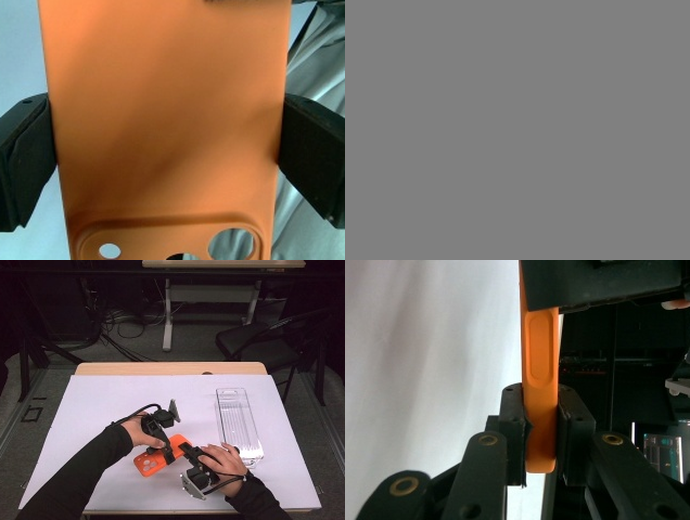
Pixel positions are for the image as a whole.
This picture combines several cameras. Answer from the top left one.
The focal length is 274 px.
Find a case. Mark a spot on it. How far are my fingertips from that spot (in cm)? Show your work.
Where the fingertips would meet: at (171, 124), depth ~ 11.2 cm
Case: at (164, 84), depth ~ 7.8 cm
Forward = object depth - fingertip depth = 7.8 - 11.2 = -3.4 cm
Right of the fingertips ~ -0.5 cm
Down from the fingertips ~ -1.4 cm
Straight-line distance = sqrt(forward**2 + right**2 + down**2) = sqrt((-3.4)**2 + (-0.5)**2 + (-1.4)**2) = 3.7 cm
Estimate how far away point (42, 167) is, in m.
0.08
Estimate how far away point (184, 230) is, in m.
0.09
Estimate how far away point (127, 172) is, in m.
0.08
